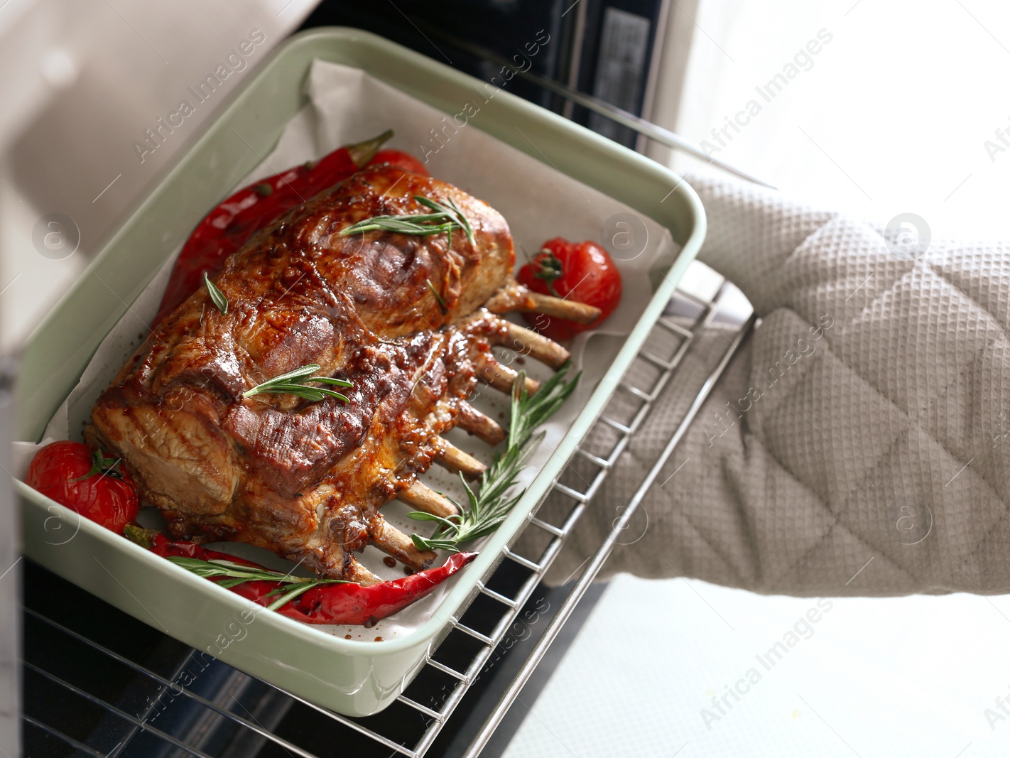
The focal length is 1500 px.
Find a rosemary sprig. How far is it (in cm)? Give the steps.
Position in the image: (501, 469)
Edge pixels: (444, 549), (567, 363)
Size in pixels = sqrt((567 - 444)^2 + (549 - 363)^2) = 223 px
True size ≈ 10.0 cm
Depth = focal length * true size / size in pixels = 1500 * 10.0 / 223 = 67.3 cm
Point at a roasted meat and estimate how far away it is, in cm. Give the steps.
Position in the image: (351, 339)
Edge pixels: (156, 506), (508, 229)
Size in pixels = sqrt((508 - 156)^2 + (506 - 229)^2) = 448 px
True size ≈ 19.1 cm
Depth = focal length * true size / size in pixels = 1500 * 19.1 / 448 = 64.0 cm
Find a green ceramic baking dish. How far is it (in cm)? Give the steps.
Position in the image: (160, 239)
Edge pixels: (148, 619), (478, 85)
Size in pixels = sqrt((478 - 148)^2 + (619 - 85)^2) = 628 px
True size ≈ 27.4 cm
Depth = focal length * true size / size in pixels = 1500 * 27.4 / 628 = 65.4 cm
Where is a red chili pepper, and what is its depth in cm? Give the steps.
Position in the image: (323, 594)
Edge pixels: (126, 533), (429, 591)
Size in pixels = sqrt((429 - 126)^2 + (591 - 533)^2) = 309 px
True size ≈ 12.9 cm
Depth = focal length * true size / size in pixels = 1500 * 12.9 / 309 = 62.6 cm
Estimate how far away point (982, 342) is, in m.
0.70
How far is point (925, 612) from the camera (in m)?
0.72
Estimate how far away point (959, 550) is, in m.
0.70
